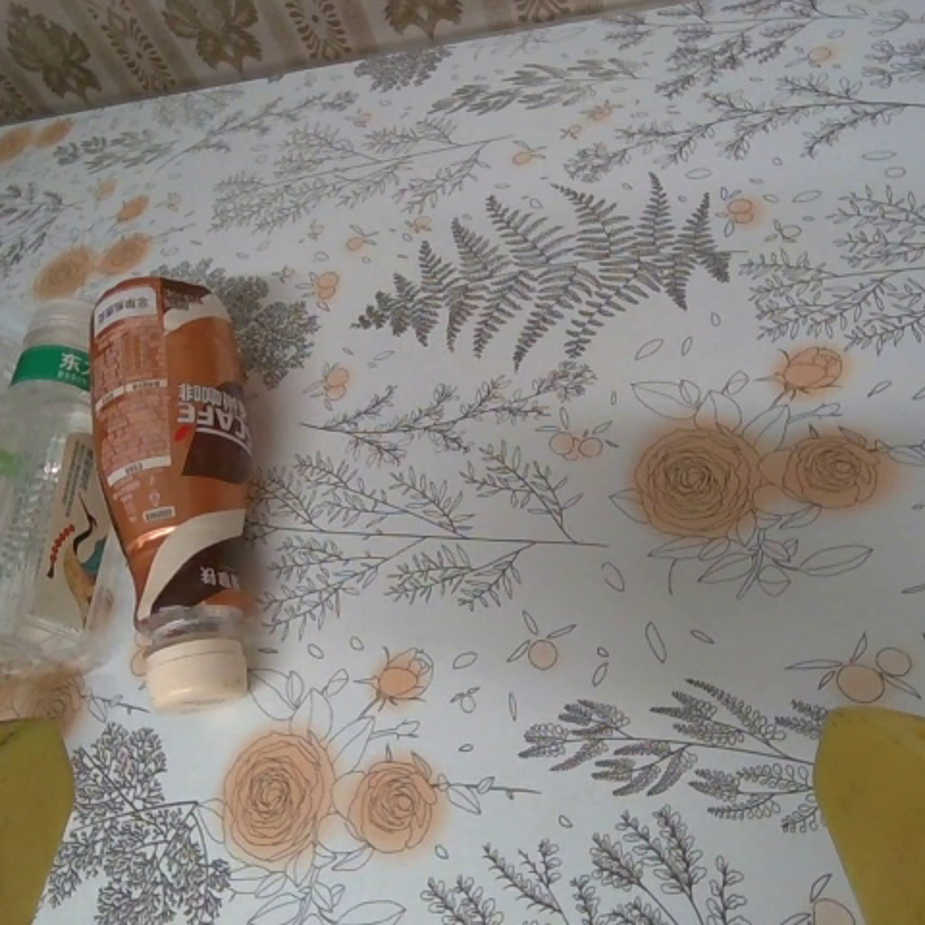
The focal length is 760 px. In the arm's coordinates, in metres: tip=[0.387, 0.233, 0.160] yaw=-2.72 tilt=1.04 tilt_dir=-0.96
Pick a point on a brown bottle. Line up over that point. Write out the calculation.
Brown bottle: pixel (166, 451)
Spot straight below the gripper: (604, 853)
Gap right in the picture ~ -0.127 m
Gap up in the picture ~ 0.127 m
Picture right, in the arm's axes = (cos(yaw), sin(yaw)) = (cos(-2.72), sin(-2.72)) = (-0.912, -0.409)
Picture up, in the arm's axes = (-sin(yaw), cos(yaw)) = (0.409, -0.912)
Move = gap right * picture right + gap up * picture up = -0.127 * (-0.912, -0.409) + 0.127 * (0.409, -0.912) = (0.168, -0.064) m
New position = tip + move = (0.387, 0.233) + (0.168, -0.064) = (0.555, 0.169) m
Distance to move = sqrt(0.168**2 + (-0.064)**2) = 0.180 m
Already lined up (within 0.02 m)? 0.180 >= 0.02, so no
